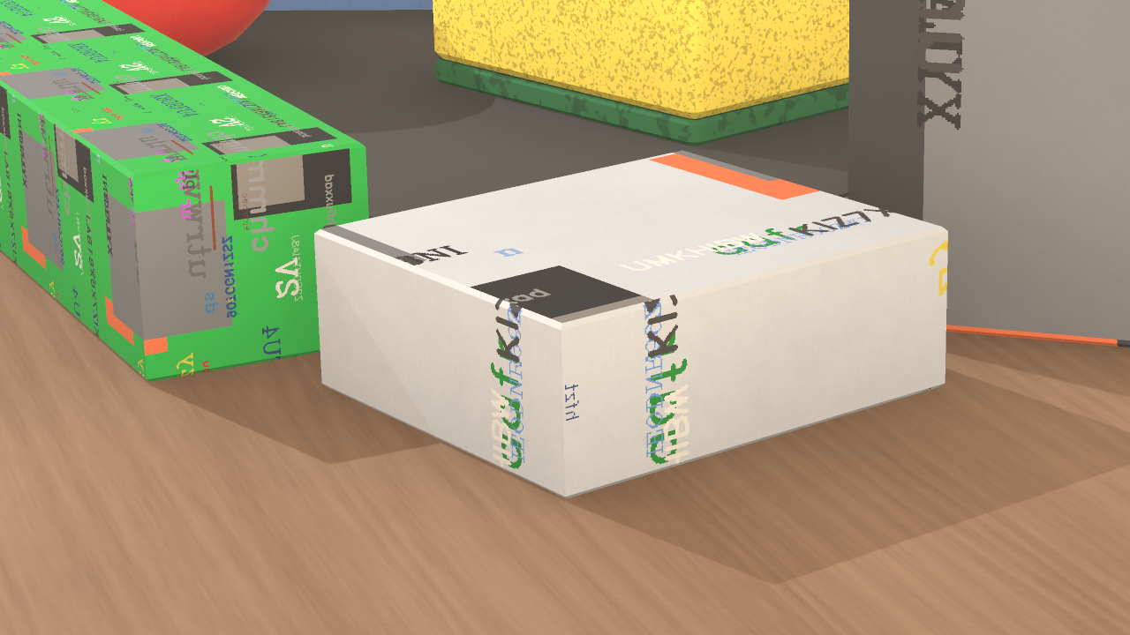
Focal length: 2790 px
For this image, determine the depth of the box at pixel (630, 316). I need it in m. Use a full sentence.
The camera sees the box at pixel (630, 316) at a depth of 0.433 m.
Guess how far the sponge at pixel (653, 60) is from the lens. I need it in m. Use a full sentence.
From where the picture was taken, the sponge at pixel (653, 60) is about 0.642 m away.
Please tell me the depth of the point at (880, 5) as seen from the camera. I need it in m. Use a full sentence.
Measured from the camera, the point at (880, 5) is 0.493 m away.
